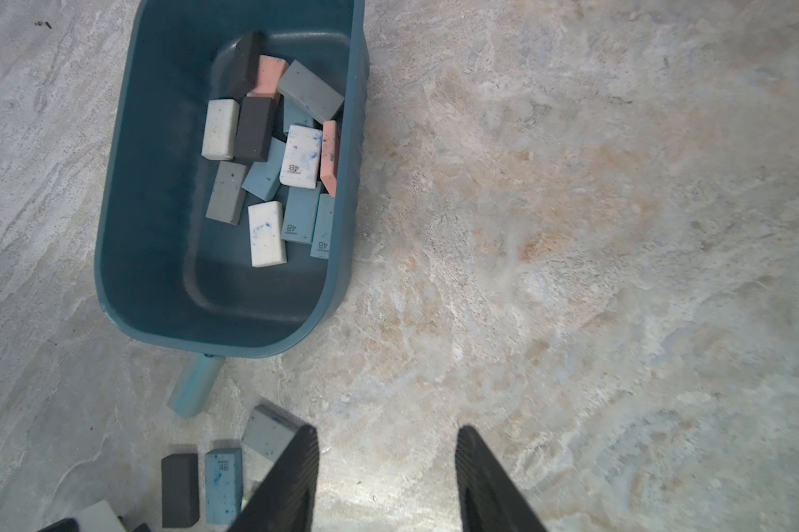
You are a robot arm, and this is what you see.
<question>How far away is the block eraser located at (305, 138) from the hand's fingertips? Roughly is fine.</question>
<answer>about 0.21 metres</answer>
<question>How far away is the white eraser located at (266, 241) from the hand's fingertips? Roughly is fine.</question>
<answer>about 0.18 metres</answer>
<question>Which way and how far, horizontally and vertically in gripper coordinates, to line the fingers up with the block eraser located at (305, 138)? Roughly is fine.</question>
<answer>0.06 metres to the left; 0.05 metres up</answer>
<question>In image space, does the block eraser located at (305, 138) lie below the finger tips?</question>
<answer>no</answer>
